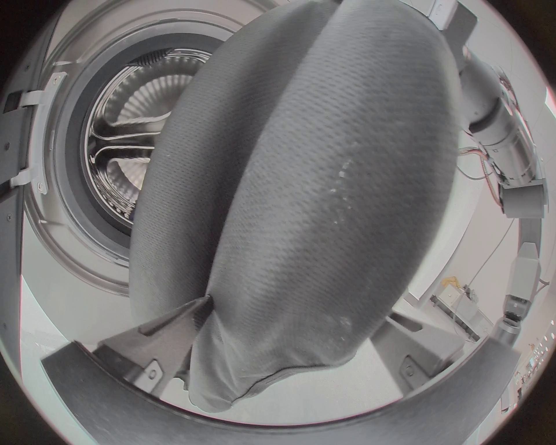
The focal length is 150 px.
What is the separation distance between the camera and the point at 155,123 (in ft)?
0.875

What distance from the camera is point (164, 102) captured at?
0.260m

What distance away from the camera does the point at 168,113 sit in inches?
10.77
